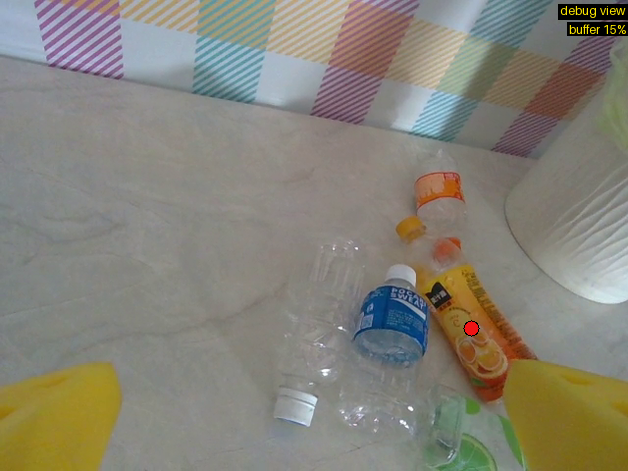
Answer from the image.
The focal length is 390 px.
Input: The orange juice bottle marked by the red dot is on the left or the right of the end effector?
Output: Right
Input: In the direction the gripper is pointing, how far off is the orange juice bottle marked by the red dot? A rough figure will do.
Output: 22 centimeters
